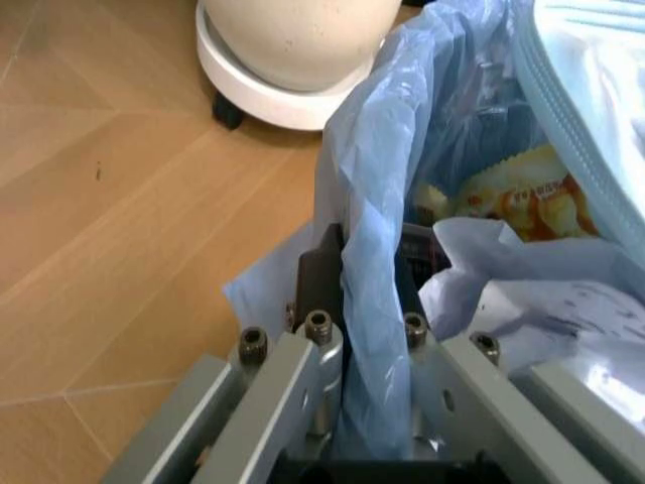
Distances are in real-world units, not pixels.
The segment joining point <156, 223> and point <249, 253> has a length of 15 centimetres.
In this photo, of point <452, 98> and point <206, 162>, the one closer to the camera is point <452, 98>.
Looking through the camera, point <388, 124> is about 11 centimetres away.
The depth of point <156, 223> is 53 centimetres.
